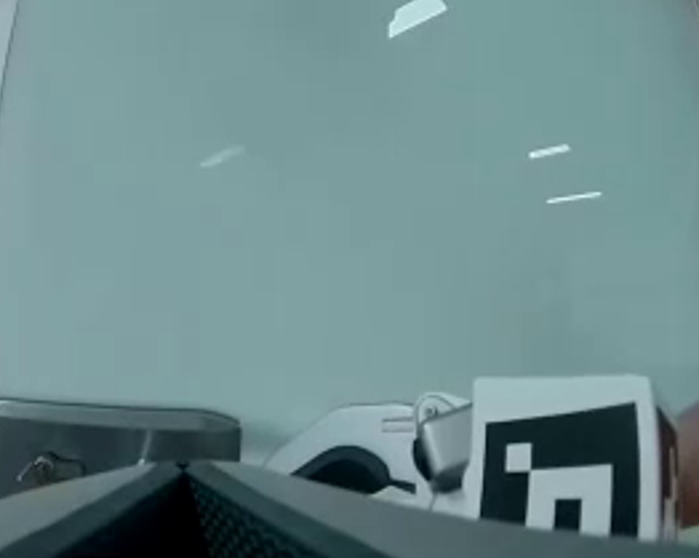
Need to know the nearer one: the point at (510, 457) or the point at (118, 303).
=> the point at (510, 457)
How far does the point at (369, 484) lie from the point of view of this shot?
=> 211 millimeters
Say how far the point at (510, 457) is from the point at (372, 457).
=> 82 millimeters
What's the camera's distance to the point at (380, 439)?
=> 212 millimeters
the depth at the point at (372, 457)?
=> 212 millimeters
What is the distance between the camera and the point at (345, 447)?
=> 217 millimeters
